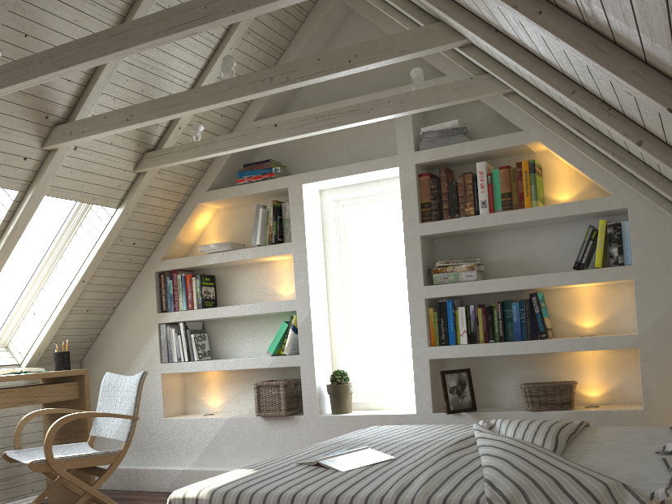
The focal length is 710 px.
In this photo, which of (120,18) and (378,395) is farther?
(378,395)

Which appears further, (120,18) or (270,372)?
(270,372)

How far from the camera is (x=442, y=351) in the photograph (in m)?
3.67

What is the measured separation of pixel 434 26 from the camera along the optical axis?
103 inches

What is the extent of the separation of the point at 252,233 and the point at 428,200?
1117 mm

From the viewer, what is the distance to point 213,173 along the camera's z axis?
14.6 ft

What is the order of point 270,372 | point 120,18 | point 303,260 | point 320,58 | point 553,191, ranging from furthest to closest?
point 270,372
point 303,260
point 553,191
point 120,18
point 320,58

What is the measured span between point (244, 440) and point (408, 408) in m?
1.02

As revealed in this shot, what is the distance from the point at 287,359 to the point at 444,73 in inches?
70.4

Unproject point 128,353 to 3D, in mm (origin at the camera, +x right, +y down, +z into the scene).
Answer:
(-1358, 667, 4688)

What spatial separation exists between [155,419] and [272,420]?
0.89m

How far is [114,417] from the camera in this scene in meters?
3.21

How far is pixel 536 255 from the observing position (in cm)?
369

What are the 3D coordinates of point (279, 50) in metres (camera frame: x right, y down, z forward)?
(-0.32, -1.14, 4.24)

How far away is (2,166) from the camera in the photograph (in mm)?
3437

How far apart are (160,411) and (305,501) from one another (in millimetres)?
2863

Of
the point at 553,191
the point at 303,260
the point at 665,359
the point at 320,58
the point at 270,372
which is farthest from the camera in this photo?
the point at 270,372

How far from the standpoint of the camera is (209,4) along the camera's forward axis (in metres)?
2.32

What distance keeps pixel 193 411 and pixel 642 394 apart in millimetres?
2799

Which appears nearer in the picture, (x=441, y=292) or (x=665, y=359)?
(x=665, y=359)

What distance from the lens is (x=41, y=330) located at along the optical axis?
4.38 m

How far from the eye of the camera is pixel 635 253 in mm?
3272

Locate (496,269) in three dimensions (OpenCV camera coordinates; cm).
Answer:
(85, 10, 378)
